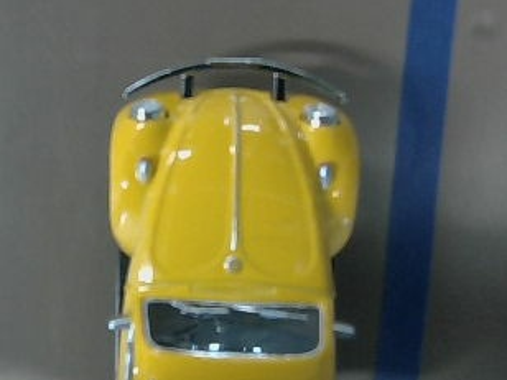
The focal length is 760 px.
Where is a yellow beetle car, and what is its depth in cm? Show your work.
Location: (232, 180)
Edges: (119, 316), (333, 316)
Size in the image = 333 − 119 = 214 px
True size ≈ 3.8 cm
Distance = focal length × true size ÷ size in the image = 760 × 3.8 ÷ 214 = 13.5 cm
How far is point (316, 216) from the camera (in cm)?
13.6
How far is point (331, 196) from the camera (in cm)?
14.2
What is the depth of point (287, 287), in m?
0.132
